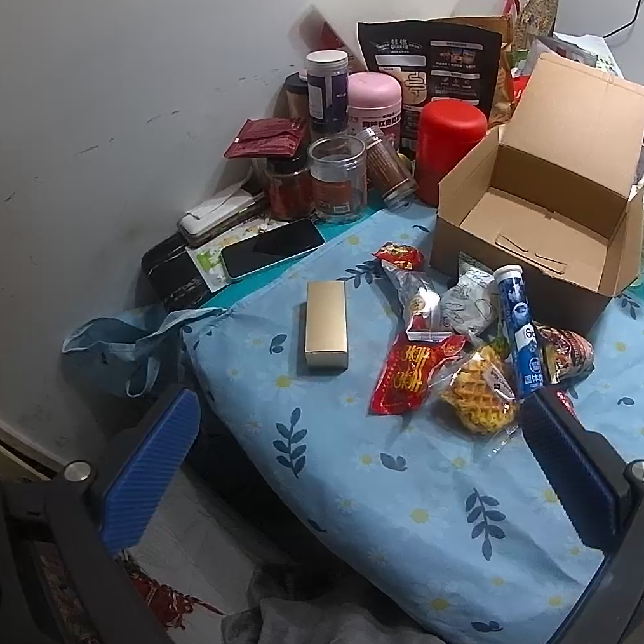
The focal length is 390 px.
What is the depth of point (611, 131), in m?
0.516
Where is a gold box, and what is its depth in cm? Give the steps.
Location: (327, 295)
Endpoints: (305, 324), (346, 324)
Size in pixels = 346 - 305 = 41 px
Actual size ~ 4.3 cm
Depth = focal length * actual size / size in pixels = 390 * 4.3 / 41 = 40.9 cm
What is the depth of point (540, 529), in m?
0.279
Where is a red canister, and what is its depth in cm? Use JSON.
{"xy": [451, 126], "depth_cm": 49.9}
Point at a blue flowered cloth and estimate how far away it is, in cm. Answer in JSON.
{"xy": [461, 531], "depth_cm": 28.9}
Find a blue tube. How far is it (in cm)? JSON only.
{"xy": [517, 324], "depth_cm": 37.2}
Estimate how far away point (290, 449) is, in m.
0.350
